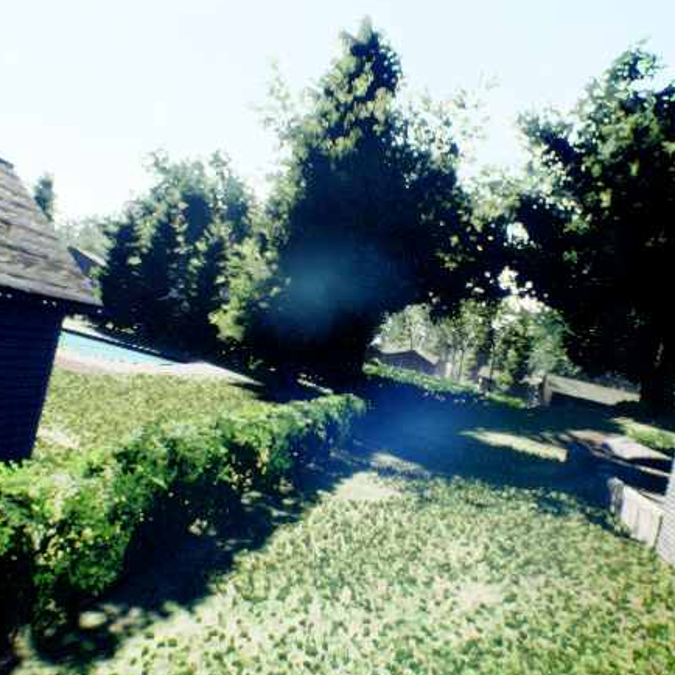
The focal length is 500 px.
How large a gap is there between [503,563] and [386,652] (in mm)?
3480

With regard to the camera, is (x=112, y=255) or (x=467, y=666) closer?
(x=467, y=666)

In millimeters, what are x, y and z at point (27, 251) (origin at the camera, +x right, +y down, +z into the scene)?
(-5254, -1452, 8671)

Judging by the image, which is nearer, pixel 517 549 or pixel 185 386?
pixel 517 549

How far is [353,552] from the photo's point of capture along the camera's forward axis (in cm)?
843

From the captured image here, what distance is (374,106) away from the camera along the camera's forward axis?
24554 millimetres

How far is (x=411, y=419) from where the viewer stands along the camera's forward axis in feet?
110

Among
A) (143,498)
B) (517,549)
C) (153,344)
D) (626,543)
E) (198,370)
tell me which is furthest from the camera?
(153,344)

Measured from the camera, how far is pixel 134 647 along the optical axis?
17.1ft

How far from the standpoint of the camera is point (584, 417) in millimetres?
37131

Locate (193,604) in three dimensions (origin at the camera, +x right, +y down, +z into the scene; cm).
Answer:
(-179, 334, 620)

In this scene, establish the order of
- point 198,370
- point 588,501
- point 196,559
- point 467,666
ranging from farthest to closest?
1. point 198,370
2. point 588,501
3. point 196,559
4. point 467,666

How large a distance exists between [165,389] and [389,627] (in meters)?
17.7

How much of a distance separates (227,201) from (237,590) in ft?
234

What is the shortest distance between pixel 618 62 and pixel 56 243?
48.3 metres

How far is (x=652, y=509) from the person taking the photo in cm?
1113

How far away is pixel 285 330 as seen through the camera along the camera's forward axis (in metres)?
31.8

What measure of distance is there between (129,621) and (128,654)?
615 millimetres

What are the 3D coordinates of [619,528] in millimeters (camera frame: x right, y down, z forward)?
(7014, 4737, 12000)

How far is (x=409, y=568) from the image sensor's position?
8.15 metres

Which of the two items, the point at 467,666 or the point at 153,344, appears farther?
the point at 153,344

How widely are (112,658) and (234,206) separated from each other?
66.3 metres

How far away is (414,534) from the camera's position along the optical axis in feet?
32.2
